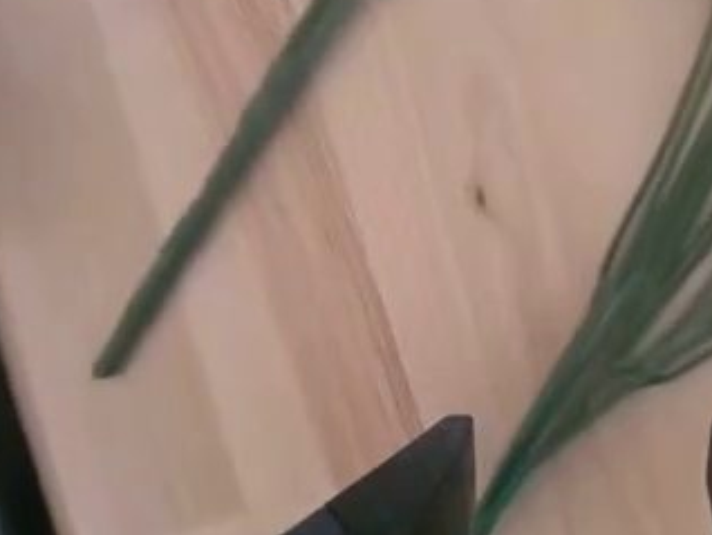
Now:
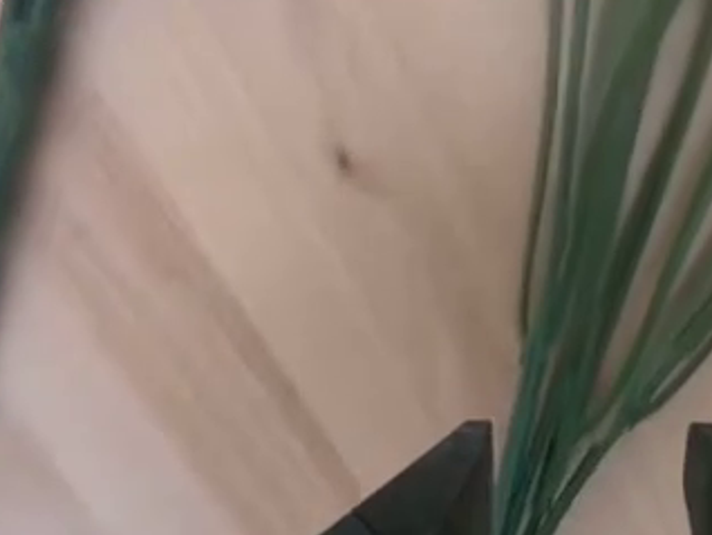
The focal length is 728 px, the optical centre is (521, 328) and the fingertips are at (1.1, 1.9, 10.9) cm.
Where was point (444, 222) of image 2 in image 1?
[538, 255]
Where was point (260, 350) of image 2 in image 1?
[380, 317]
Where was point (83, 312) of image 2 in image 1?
[262, 266]
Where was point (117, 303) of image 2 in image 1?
[289, 262]
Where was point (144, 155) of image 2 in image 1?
[341, 163]
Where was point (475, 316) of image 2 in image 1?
[545, 325]
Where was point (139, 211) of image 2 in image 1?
[326, 201]
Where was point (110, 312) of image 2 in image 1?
[282, 268]
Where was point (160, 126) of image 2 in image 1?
[357, 146]
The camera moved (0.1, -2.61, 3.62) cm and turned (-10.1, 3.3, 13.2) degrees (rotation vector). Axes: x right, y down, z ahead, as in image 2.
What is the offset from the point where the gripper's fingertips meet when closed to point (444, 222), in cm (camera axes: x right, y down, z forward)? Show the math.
Same point in image 1: (538, 255)
Lens distortion: small
Corrected for the turn = (538, 255) rotated by (10.1, -3.3, -13.2) degrees = (463, 125)
Shift in y = 125 - 222 = -97 px
Pixels from centre = 125 - 328 = -203 px
Depth = (focal length * move down - pixels from centre * move ahead) / shift = (728 * (-2.61) - (-203) * 3.62) / (-97) = (-1900.08 - (-734.86)) / (-97) = -1165.22 / (-97) = 12.0 cm
Right of the camera = (x - centre x) * depth / focal length = (444 - 521) * 12.0 / 728 = -1.3 cm
Down from the camera = (y - centre y) * depth / focal length = (222 - 328) * 12.0 / 728 = -1.7 cm
From the fingertips = (right, down, depth) - fingertips = (-1.3, -1.7, 12.0) - (1.1, 1.9, 10.9) = (-2.4, -3.6, 1.1) cm
Between the fingers? no
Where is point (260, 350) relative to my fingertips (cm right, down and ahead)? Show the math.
Same point in image 1: (380, 317)
Lens distortion: small
Corrected for the turn = (380, 317) rotated by (10.1, -3.3, -13.2) degrees = (320, 226)
Shift in y = 226 - 350 = -124 px
Pixels from centre = 226 - 328 = -102 px
Depth = (focal length * move down - pixels from centre * move ahead) / shift = (728 * (-2.61) - (-102) * 3.62) / (-124) = (-1900.08 - (-369.24)) / (-124) = -1530.84 / (-124) = 12.3 cm
Right of the camera = (x - centre x) * depth / focal length = (260 - 521) * 12.3 / 728 = -4.4 cm
Down from the camera = (y - centre y) * depth / focal length = (350 - 328) * 12.3 / 728 = 0.4 cm
From the fingertips = (right, down, depth) - fingertips = (-4.4, 0.4, 12.3) - (1.1, 1.9, 10.9) = (-5.5, -1.5, 1.4) cm
Between the fingers? no
